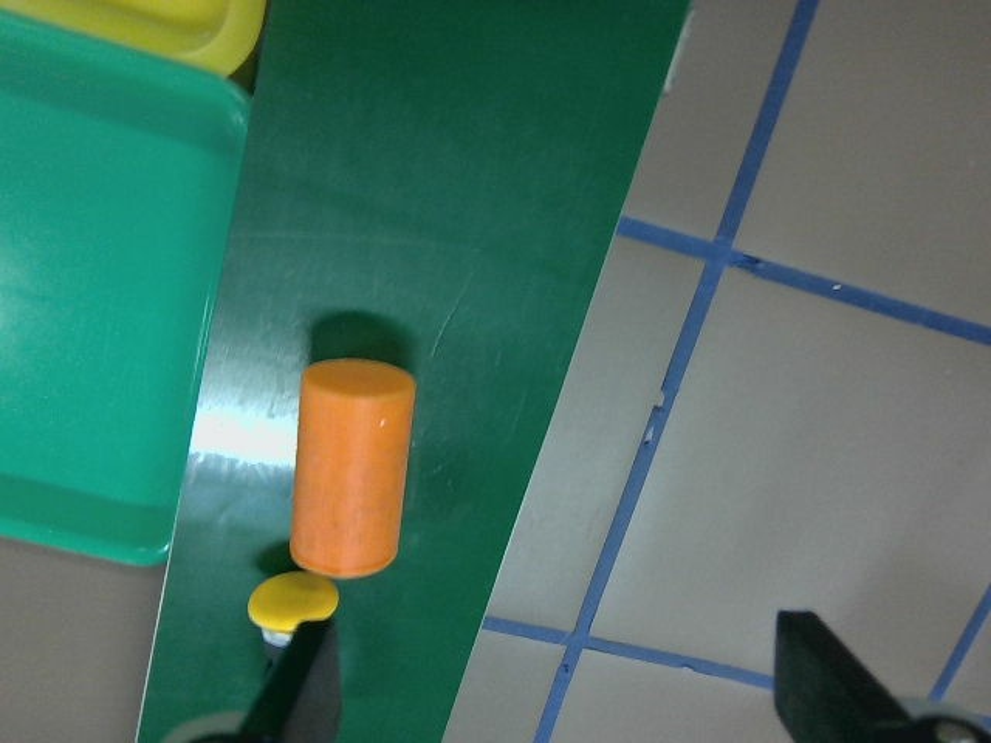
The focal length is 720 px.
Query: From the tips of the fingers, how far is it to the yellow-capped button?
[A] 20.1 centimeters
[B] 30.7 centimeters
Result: [A] 20.1 centimeters
